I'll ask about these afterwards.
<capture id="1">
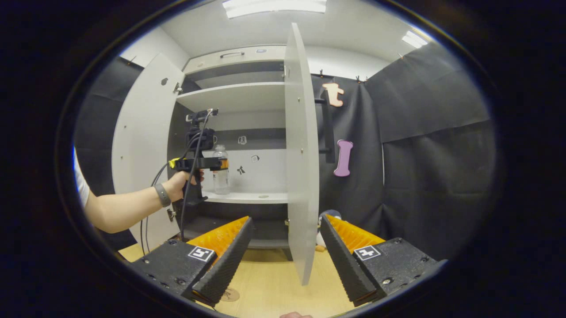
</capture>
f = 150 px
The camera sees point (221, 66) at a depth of forty-three centimetres.
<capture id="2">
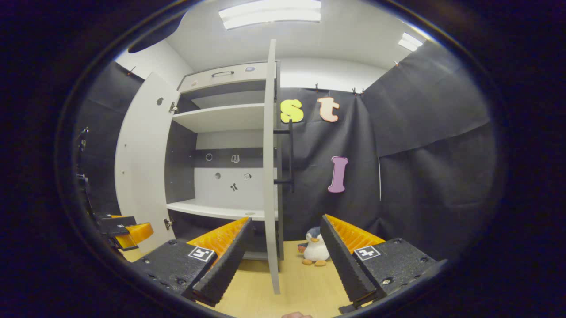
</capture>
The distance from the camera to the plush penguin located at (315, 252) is fifty-eight centimetres.
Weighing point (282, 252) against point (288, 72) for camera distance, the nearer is point (282, 252).
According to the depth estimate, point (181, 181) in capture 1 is twenty-seven centimetres from the camera.
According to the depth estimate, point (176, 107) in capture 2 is forty-seven centimetres from the camera.
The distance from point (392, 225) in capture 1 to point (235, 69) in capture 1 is one hundred forty-nine centimetres.
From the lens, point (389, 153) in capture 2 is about seventy-eight centimetres away.
